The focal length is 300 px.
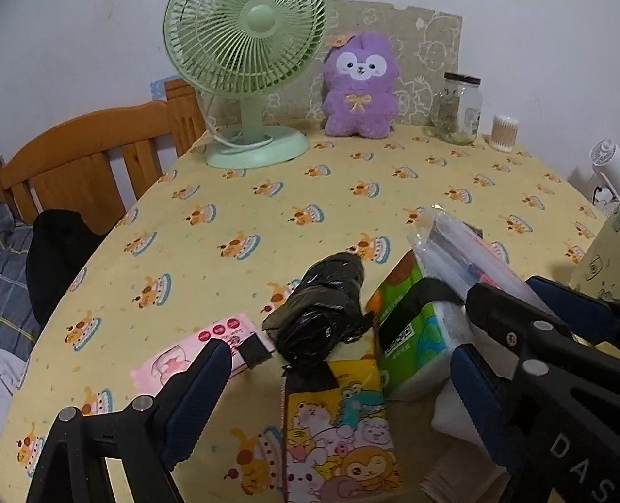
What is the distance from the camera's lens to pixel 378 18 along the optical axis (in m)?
0.456

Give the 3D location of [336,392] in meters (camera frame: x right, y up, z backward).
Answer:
(0.012, -0.066, -0.129)

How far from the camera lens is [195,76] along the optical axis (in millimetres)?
294

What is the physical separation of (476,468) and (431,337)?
71mm

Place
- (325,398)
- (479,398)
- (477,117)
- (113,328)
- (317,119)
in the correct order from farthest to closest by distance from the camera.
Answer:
(317,119) > (477,117) > (113,328) > (325,398) > (479,398)

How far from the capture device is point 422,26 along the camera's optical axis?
45.5 cm

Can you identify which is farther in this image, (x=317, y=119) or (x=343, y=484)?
(x=317, y=119)

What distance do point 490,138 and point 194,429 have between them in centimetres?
69.4

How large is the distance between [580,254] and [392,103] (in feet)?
1.318

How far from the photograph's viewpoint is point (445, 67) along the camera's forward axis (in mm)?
506

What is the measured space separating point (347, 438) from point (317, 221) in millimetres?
215

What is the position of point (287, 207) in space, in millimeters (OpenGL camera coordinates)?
(-24, 47, -318)

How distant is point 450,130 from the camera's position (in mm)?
489

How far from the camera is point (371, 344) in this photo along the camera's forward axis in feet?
0.577

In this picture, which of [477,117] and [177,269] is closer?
[177,269]

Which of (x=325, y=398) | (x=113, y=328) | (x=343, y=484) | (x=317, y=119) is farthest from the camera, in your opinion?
(x=317, y=119)

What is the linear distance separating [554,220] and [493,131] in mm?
298

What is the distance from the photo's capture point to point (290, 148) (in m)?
0.445

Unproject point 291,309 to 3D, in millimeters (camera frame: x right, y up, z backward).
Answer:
(-9, -28, -144)

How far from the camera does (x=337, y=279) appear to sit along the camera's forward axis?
0.168 meters

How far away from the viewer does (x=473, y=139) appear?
49.4cm

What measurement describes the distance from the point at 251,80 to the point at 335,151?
18.4cm
